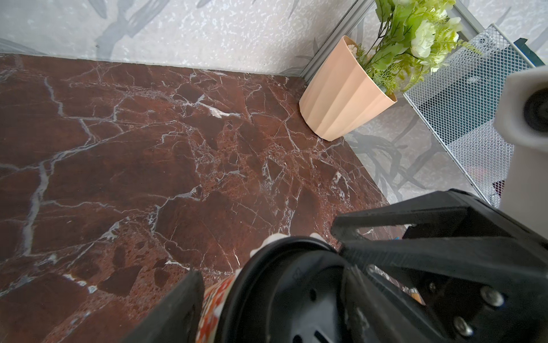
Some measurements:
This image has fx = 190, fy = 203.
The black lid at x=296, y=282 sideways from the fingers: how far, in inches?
right: 0.4
